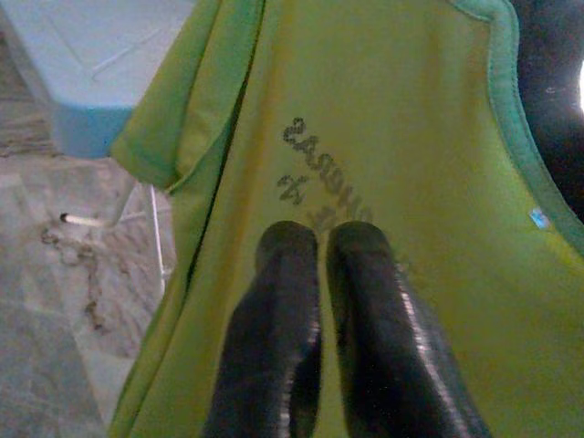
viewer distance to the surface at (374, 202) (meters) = 0.206
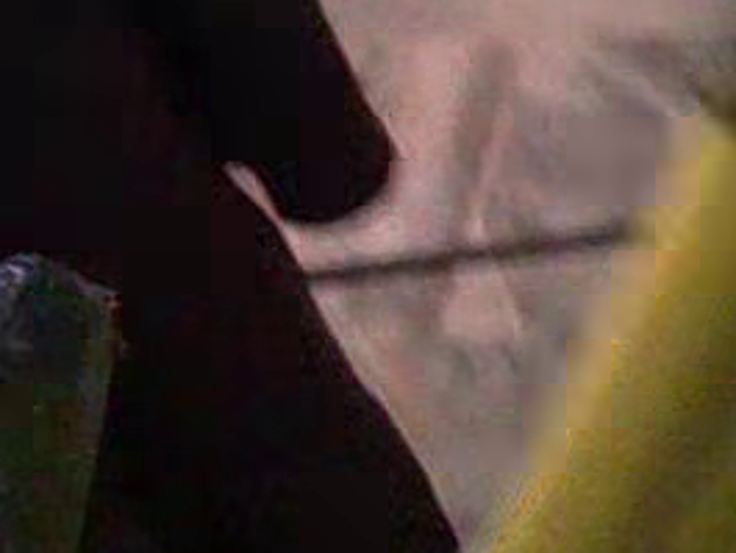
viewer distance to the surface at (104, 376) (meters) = 0.102
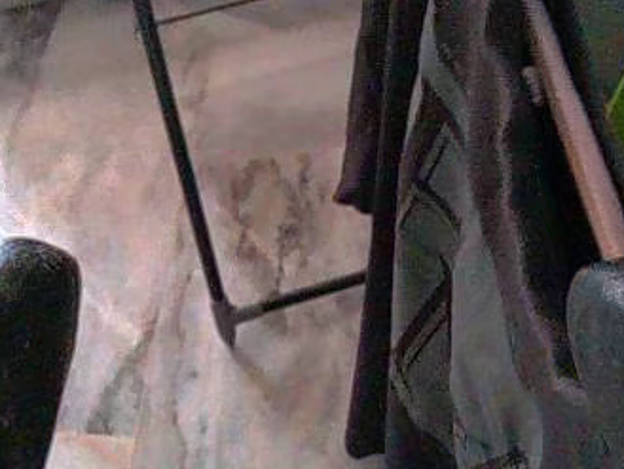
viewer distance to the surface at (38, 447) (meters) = 0.084
